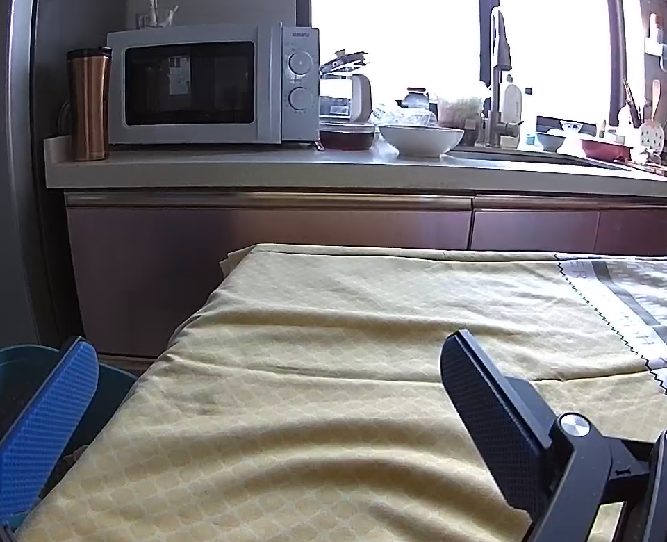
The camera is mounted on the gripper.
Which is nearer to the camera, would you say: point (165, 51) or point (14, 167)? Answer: point (14, 167)
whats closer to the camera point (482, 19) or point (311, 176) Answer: point (311, 176)
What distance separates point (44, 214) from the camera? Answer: approx. 60.8 centimetres
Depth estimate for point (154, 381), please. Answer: approx. 25.4 centimetres
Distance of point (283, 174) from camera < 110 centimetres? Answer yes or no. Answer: yes
